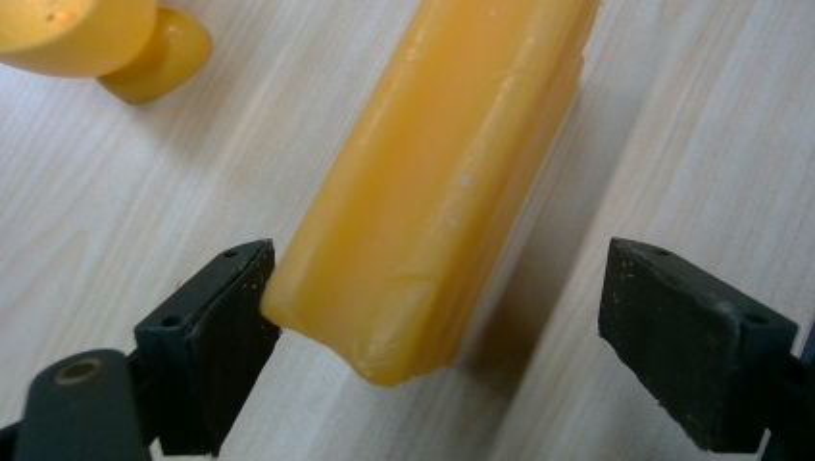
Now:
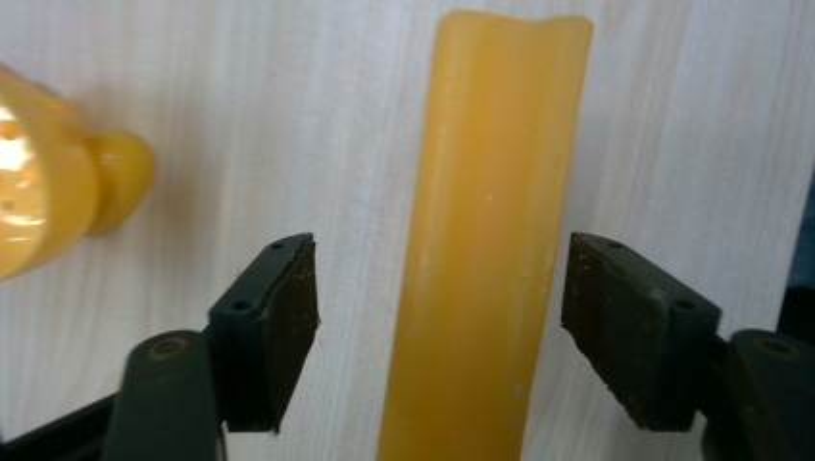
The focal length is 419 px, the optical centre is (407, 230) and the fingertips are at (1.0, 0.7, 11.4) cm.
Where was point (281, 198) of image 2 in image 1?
[305, 105]
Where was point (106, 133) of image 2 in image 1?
[180, 10]
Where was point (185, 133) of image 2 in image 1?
[246, 35]
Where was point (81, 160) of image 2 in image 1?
[147, 14]
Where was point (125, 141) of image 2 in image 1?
[193, 23]
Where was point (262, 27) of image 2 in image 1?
out of view
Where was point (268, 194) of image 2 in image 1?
[295, 100]
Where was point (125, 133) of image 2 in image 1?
[196, 21]
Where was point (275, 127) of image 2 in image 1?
[326, 45]
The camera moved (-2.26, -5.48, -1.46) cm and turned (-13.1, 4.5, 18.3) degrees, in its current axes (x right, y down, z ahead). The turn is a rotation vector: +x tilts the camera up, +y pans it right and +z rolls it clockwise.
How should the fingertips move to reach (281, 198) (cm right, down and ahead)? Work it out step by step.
Same point in image 1: (305, 105)
Lens distortion: small
Without the rotation = (305, 105) rotated by (13.1, -4.5, -18.3) degrees = (203, 38)
Shift in y = 38 - 198 = -160 px
Pixels from centre = 38 - 230 = -192 px
Depth = (focal length · move down - pixels from centre · move ahead) / shift = (419 · (-5.48) - (-192) · (-1.46)) / (-160) = (-2296.12 - 280.32) / (-160) = -2576.44 / (-160) = 16.1 cm
Right of the camera = (x - centre x) · depth / focal length = (281 - 407) · 16.1 / 419 = -4.8 cm
Down from the camera = (y - centre y) · depth / focal length = (198 - 230) · 16.1 / 419 = -1.2 cm
Offset = (right, down, depth) - fingertips = (-4.8, -1.2, 16.1) - (1.0, 0.7, 11.4) = (-5.8, -1.9, 4.7) cm
Between the fingers? no
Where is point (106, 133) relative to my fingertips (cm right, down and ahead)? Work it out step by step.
Same point in image 1: (180, 10)
Lens distortion: small
Without the rotation = (180, 10) rotated by (13.1, -4.5, -18.3) degrees = (9, -35)
Shift in y = -35 - 133 = -168 px
Pixels from centre = -35 - 230 = -265 px
Depth = (focal length · move down - pixels from centre · move ahead) / shift = (419 · (-5.48) - (-265) · (-1.46)) / (-168) = (-2296.12 - 386.9) / (-168) = -2683.02 / (-168) = 16.0 cm
Right of the camera = (x - centre x) · depth / focal length = (106 - 407) · 16.0 / 419 = -11.5 cm
Down from the camera = (y - centre y) · depth / focal length = (133 - 230) · 16.0 / 419 = -3.7 cm
Offset = (right, down, depth) - fingertips = (-11.5, -3.7, 16.0) - (1.0, 0.7, 11.4) = (-12.5, -4.4, 4.6) cm
Between the fingers? no
